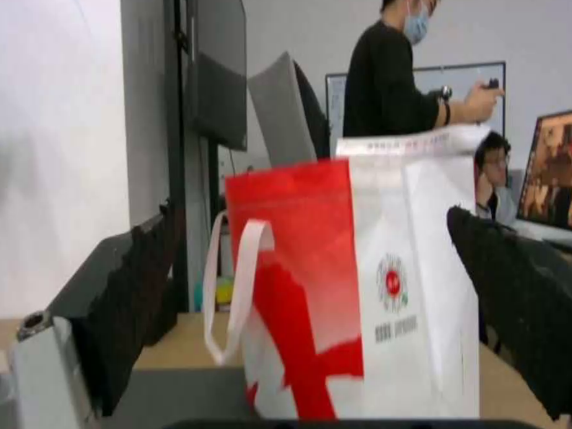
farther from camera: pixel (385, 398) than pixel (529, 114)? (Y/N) N.
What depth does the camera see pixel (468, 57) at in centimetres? About 292.5 centimetres.
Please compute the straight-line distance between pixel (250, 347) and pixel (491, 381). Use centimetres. I'd say 43.6 centimetres.
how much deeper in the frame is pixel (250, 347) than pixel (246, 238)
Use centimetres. The gap is 9.2 centimetres.
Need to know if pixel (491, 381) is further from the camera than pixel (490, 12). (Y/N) N.
